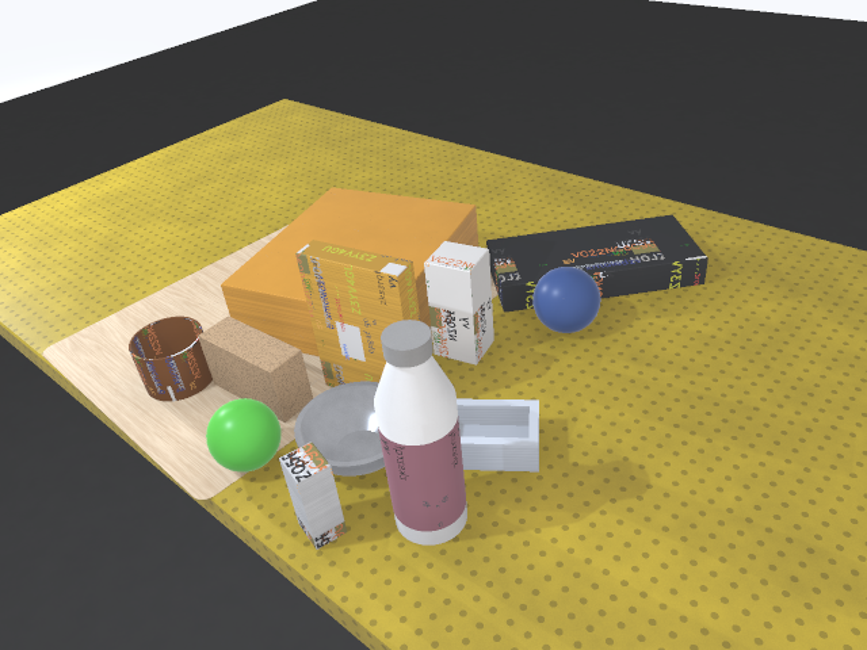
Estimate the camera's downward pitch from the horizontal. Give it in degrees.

36

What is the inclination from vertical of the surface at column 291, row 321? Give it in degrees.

0

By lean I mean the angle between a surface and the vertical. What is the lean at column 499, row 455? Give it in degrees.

0

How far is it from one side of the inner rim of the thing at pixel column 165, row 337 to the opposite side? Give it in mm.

61

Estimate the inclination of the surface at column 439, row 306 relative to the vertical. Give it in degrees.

0

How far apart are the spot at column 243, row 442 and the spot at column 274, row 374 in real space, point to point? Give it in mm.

68

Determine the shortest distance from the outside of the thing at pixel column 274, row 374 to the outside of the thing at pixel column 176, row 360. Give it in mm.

5

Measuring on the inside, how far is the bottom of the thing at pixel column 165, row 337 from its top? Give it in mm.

45

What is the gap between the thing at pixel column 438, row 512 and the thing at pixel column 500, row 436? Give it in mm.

18

